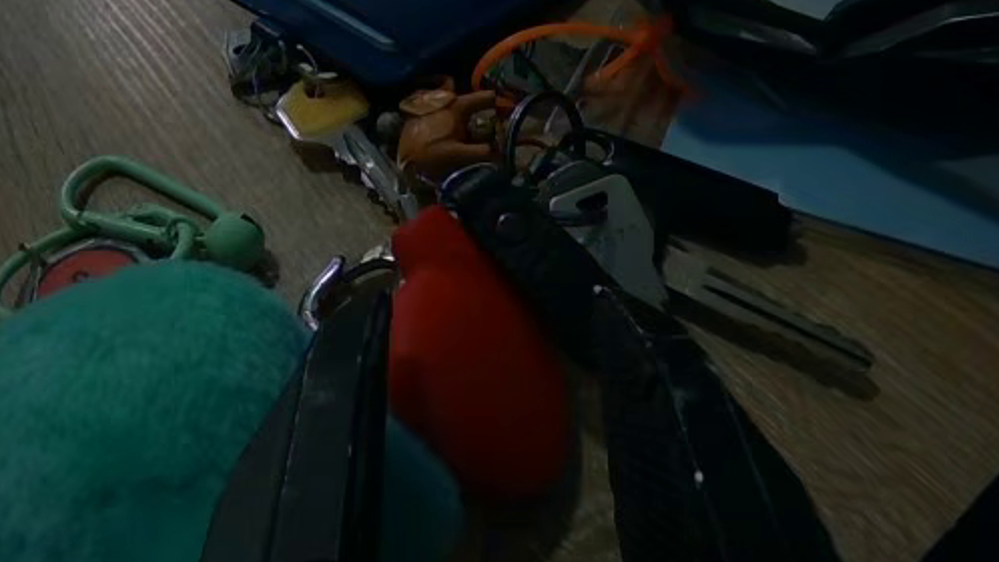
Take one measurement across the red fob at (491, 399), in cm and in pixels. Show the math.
True size ≈ 4.3 cm
Endpoints: (399, 281), (553, 479)
Apparent size = √((553 - 399)² + (479 - 281)²) = 251 px
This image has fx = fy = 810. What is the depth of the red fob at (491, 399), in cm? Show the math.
Depth = focal length · true size / apparent size = 810 · 4.3 / 251 = 13.9 cm
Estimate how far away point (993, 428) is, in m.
0.151
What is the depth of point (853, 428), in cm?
15.3
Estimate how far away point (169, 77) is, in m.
0.229
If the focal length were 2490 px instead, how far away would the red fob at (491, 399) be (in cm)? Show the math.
Depth = focal length · true size / apparent size = 2490 · 4.3 / 251 = 42.7 cm
